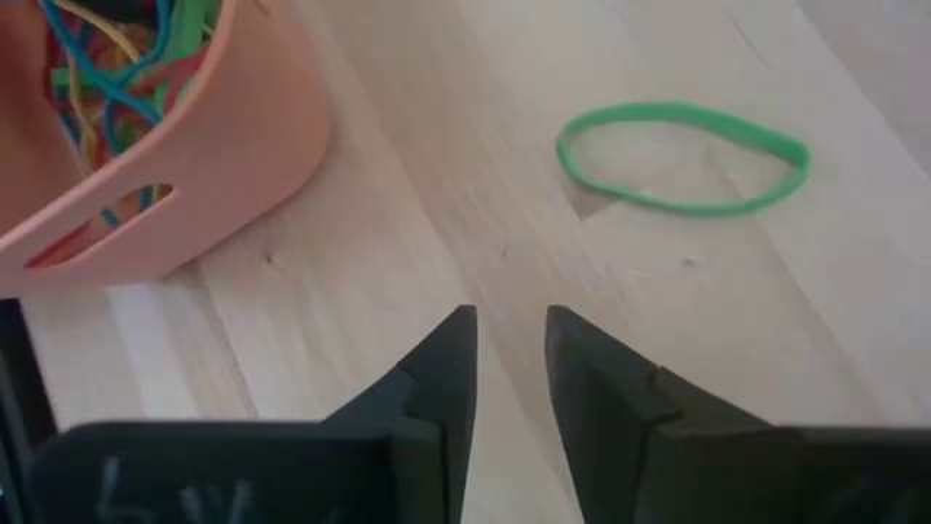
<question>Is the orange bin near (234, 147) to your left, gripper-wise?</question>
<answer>yes</answer>
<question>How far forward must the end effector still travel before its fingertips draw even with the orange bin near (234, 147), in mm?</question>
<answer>34</answer>
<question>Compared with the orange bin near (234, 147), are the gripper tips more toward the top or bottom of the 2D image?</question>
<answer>bottom</answer>
